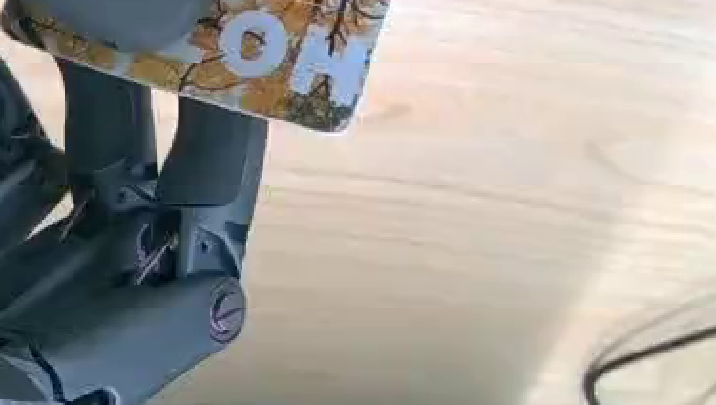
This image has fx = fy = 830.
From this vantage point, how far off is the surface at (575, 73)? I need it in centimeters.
29.4 centimetres, roughly.

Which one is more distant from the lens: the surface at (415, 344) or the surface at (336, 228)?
the surface at (415, 344)

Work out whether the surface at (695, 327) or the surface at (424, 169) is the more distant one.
The surface at (695, 327).

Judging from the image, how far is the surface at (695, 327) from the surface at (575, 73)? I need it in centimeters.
About 18.2 centimetres apart.

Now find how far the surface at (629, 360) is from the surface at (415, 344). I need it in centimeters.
Estimated: 10.4 centimetres.

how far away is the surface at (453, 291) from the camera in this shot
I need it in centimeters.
37.2 centimetres from the camera.

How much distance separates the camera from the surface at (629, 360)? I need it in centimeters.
Estimated at 42.8 centimetres.

